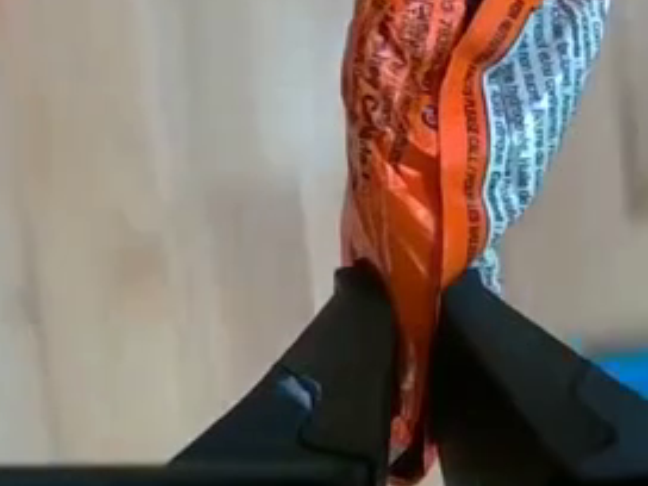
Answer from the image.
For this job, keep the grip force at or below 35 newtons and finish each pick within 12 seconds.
How far away does the orange-wrapped candy near (x=460, y=86) sit from the point where this was shot, in cm? Tell me briefly. It's 9.0 cm away.
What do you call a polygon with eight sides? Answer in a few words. An octagon
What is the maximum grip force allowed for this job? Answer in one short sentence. The maximum grip force allowed is 35 newtons.
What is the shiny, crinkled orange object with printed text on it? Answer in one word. Wrapper
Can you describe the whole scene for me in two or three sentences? Two black gripper fingers are pinching a crinkled, shiny orange packet with dark print and a silvery-white panel of text. Behind it is a blurry, pale, wood-like surface. A bit of something bright blue shows at the right edge.
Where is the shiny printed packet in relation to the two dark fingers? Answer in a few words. Pinched between them
Please tell me the depth of point (x=587, y=296) as seen from the camera. Answer in cm. Tell me briefly. Looks like 20.5 cm.
Please compute the straight-line distance between point (x=587, y=296) and the orange-wrapped candy near (x=460, y=86). Answer in cm. Tell me briefly. I'd say 13.1 cm.
How far away does point (x=437, y=220) sit from the point where this was shot, in cm? Tell me briefly. Roughly 9.1 cm from the viewpoint.
